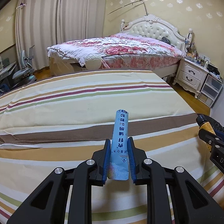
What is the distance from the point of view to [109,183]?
0.11 metres

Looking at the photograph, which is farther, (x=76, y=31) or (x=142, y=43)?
(x=76, y=31)

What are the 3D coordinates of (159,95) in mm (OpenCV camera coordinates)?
(123, -46, 254)

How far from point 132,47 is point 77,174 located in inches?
37.39

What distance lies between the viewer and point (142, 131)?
0.17m

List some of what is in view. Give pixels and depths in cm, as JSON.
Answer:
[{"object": "light blue sachet", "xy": [119, 138], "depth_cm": 12.1}, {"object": "bottle", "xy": [206, 125], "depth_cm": 12.5}, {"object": "striped sheet", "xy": [65, 103], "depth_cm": 22.6}]

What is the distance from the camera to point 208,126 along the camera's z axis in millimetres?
122

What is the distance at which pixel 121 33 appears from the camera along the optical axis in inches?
79.48

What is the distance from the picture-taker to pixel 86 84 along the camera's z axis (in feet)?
0.94

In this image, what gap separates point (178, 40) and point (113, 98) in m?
2.23

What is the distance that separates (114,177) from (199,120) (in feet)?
0.56

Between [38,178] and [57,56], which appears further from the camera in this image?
[57,56]

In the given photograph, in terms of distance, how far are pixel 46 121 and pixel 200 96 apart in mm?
2054

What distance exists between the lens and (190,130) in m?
0.17

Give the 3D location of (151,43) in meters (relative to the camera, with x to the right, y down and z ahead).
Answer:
(0.639, -1.147, 1.401)

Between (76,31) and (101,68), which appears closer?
(101,68)

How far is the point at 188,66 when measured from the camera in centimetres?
128.2

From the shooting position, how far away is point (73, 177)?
6.2 centimetres
